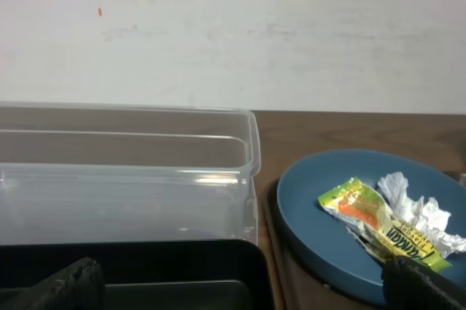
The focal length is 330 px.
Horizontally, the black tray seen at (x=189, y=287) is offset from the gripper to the left.
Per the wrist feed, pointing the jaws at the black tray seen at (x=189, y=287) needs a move down.
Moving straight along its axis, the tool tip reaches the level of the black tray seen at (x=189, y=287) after 0.13 m.
